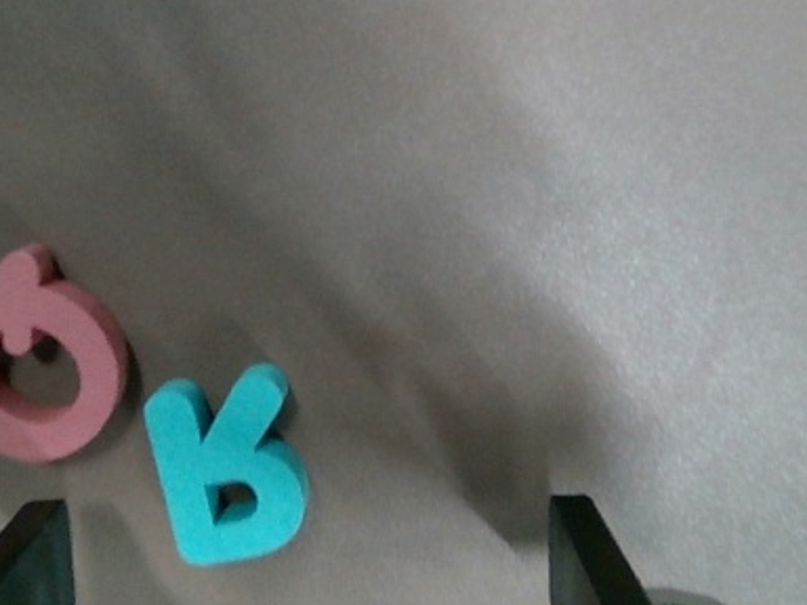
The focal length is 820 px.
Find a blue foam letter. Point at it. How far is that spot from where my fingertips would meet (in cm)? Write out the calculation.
Where the fingertips would meet: pixel (312, 509), depth ~ 16.4 cm
Blue foam letter: pixel (204, 452), depth ~ 14.7 cm
Ahead = object depth - fingertip depth = 14.7 - 16.4 = -1.7 cm
Right of the fingertips ~ -1.8 cm
Down from the fingertips ~ -1.6 cm
Total distance = sqrt(ahead**2 + right**2 + down**2) = sqrt((-1.7)**2 + (-1.8)**2 + (-1.6)**2) = 2.9 cm
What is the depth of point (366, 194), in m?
0.149
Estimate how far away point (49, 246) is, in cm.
15.1
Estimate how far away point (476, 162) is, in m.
0.148
